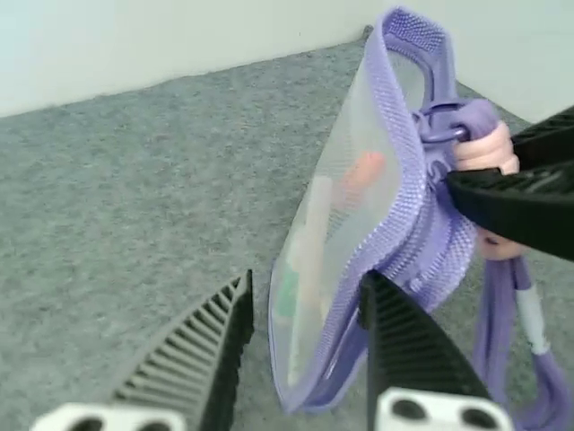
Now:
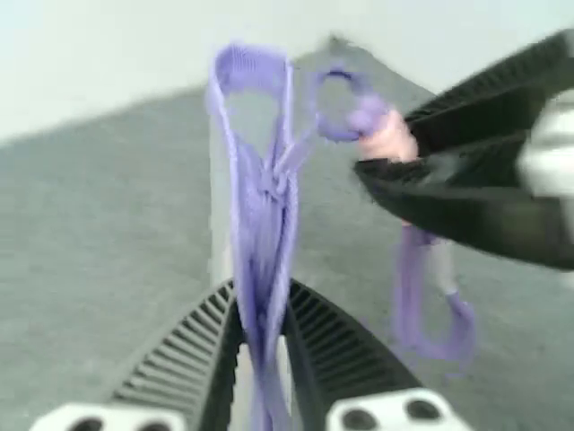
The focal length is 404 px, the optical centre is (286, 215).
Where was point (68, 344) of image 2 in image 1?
[98, 301]
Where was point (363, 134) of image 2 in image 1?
moved
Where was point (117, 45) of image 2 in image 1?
[163, 17]
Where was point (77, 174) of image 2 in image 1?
[115, 141]
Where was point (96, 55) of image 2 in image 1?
[141, 25]
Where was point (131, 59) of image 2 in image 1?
[174, 33]
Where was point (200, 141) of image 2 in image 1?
[236, 119]
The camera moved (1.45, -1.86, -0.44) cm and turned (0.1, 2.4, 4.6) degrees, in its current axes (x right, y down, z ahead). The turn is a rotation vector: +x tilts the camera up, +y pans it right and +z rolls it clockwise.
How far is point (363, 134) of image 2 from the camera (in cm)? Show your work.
In image 1: it moved, so can't triangulate
Depth by eye ~ 12.5 cm
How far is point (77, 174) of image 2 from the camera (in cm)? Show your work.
In image 1: (115, 141)
Lens distortion: small
With the camera's turn undone = (115, 141) rotated by (-0.1, -2.4, -4.6) degrees = (89, 155)
Disparity in y = 155 - 174 = -19 px
Pixels from centre = 155 - 215 = -60 px
Depth = (focal length * move down - pixels from centre * move ahead) / disparity = (404 * (-1.86) - (-60) * (-0.44)) / (-19) = (-751.44 - 26.4) / (-19) = -777.84 / (-19) = 40.9 cm
